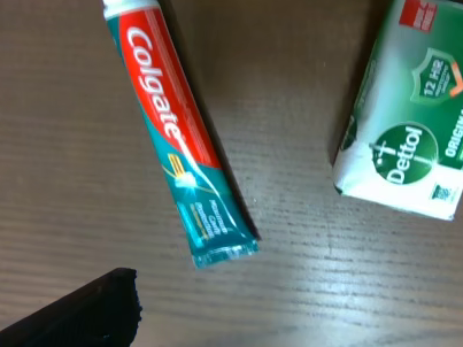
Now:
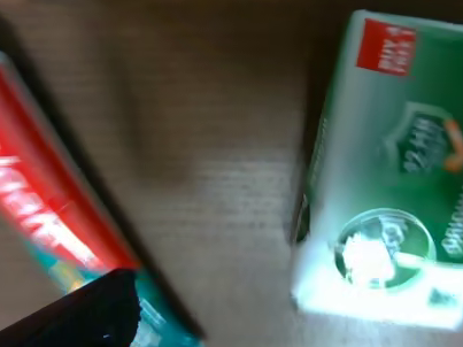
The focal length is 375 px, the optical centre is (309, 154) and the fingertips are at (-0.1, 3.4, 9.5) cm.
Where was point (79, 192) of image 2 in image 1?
[193, 104]
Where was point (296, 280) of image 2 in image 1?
[342, 175]
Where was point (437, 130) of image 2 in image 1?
[445, 68]
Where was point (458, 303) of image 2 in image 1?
[452, 199]
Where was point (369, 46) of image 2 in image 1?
[407, 11]
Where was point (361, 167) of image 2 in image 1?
[396, 90]
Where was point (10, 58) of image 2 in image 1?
[161, 8]
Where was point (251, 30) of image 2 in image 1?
[324, 3]
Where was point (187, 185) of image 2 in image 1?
[261, 113]
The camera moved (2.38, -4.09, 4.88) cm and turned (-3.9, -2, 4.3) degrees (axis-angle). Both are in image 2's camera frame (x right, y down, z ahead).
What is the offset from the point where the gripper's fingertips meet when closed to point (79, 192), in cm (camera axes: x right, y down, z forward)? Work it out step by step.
Same point in image 1: (193, 104)
Lens distortion: small
Corrected for the turn = (193, 104) rotated by (3.9, 2, -4.3) degrees = (202, 87)
Shift in x = 202 - 79 = 123 px
Pixels from centre = 202 - 309 = -107 px
Depth = (focal length * move right - pixels from centre * move ahead) / shift = (375 * 2.38 - (-107) * 4.88) / 123 = (892.5 - (-522.16)) / 123 = 1414.66 / 123 = 11.5 cm
Right of the camera = (x - centre x) * depth / focal length = (79 - 309) * 11.5 / 375 = -7.1 cm
Down from the camera = (y - centre y) * depth / focal length = (192 - 154) * 11.5 / 375 = 1.2 cm
From the fingertips = (right, down, depth) - fingertips = (-7.1, 1.2, 11.5) - (-0.1, 3.4, 9.5) = (-7.0, -2.2, 2.0) cm
If I closed now, would that point be between the fingertips? no
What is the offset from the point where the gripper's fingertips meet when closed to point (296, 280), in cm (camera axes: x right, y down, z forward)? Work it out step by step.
Same point in image 1: (342, 175)
Lens distortion: small
Corrected for the turn = (342, 175) rotated by (3.9, 2, -4.3) degrees = (356, 146)
Shift in y = 146 - 280 = -134 px
Pixels from centre = 146 - 154 = -8 px
Depth = (focal length * move down - pixels from centre * move ahead) / shift = (375 * (-4.09) - (-8) * 4.88) / (-134) = (-1533.75 - (-39.04)) / (-134) = -1494.71 / (-134) = 11.2 cm
Right of the camera = (x - centre x) * depth / focal length = (296 - 309) * 11.2 / 375 = -0.4 cm
Down from the camera = (y - centre y) * depth / focal length = (280 - 154) * 11.2 / 375 = 3.8 cm
From the fingertips = (right, down, depth) - fingertips = (-0.4, 3.8, 11.2) - (-0.1, 3.4, 9.5) = (-0.3, 0.4, 1.7) cm
If I closed now, would that point be between the fingertips? maybe
